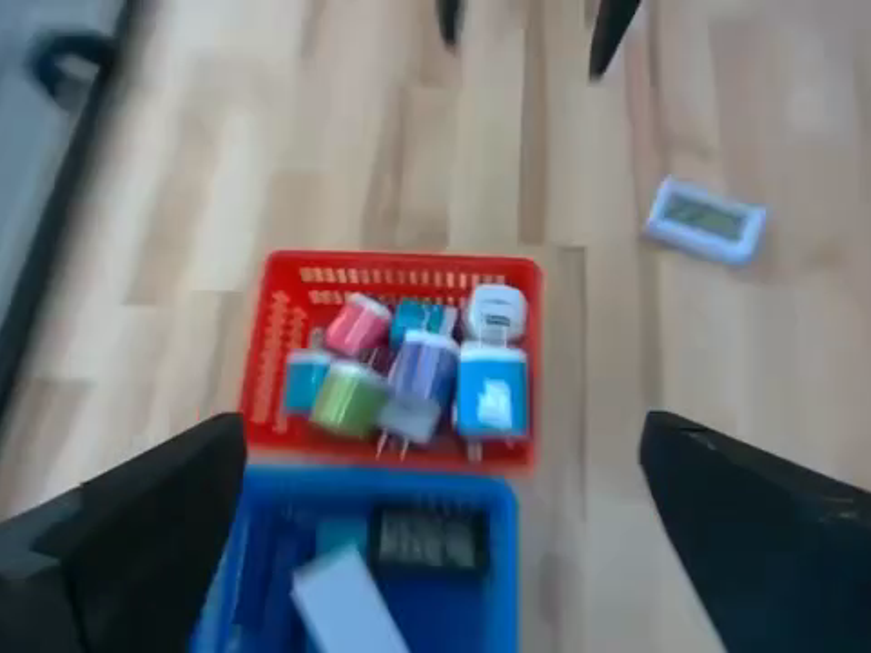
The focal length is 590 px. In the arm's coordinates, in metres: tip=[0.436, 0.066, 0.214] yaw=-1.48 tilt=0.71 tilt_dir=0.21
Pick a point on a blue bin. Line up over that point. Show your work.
Blue bin: pixel (454, 610)
Spot straight below the gripper: (457, 502)
Offset right in the picture ≈ -0.004 m
Offset up in the picture ≈ -0.050 m
Picture right, in the arm's axes = (cos(yaw), sin(yaw)) = (cos(-1.48), sin(-1.48)) = (0.091, -0.996)
Picture up, in the arm's axes = (-sin(yaw), cos(yaw)) = (0.996, 0.091)
Move = offset right * picture right + offset up * picture up = -0.004 * (0.091, -0.996) + (-0.050) * (0.996, 0.091) = (-0.050, -0.001) m
Target = tip + move = (0.436, 0.066) + (-0.050, -0.001) = (0.386, 0.065) m
Distance to move = sqrt((-0.050)^2 + (-0.001)^2) = 0.050 m
Already lined up (within 0.02 m)? 0.050 >= 0.02, so no
